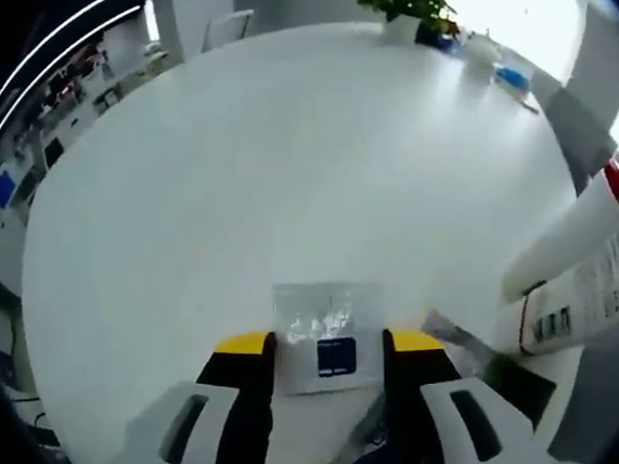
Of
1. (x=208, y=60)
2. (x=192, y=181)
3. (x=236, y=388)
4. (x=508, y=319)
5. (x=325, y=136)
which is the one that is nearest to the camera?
(x=236, y=388)

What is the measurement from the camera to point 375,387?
10.7 cm

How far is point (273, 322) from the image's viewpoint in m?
0.13

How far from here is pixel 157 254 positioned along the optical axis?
16.1 cm

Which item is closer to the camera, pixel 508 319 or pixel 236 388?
pixel 236 388

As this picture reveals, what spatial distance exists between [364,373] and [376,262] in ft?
0.24

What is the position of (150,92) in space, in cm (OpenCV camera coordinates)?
(-43.8, -37.7, 42.3)

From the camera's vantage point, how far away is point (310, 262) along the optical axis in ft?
0.50

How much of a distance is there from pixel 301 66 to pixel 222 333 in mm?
460

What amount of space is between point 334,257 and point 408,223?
0.06 m

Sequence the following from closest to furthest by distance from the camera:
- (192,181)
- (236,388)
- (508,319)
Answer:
1. (236,388)
2. (508,319)
3. (192,181)

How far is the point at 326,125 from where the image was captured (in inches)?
9.39

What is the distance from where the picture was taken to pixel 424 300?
0.436ft

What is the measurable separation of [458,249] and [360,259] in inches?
3.16

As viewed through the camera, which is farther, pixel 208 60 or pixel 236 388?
pixel 208 60

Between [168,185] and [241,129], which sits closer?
[168,185]

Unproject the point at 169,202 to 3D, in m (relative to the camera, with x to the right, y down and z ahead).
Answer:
(-0.135, -0.029, 0.190)

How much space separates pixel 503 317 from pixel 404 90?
35.1 centimetres

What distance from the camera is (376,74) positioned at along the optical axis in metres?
0.34

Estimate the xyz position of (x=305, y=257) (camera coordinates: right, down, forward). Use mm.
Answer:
(-3, 17, 155)

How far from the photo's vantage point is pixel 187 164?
219 mm

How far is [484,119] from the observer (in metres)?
0.27

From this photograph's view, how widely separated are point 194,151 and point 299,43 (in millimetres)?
563
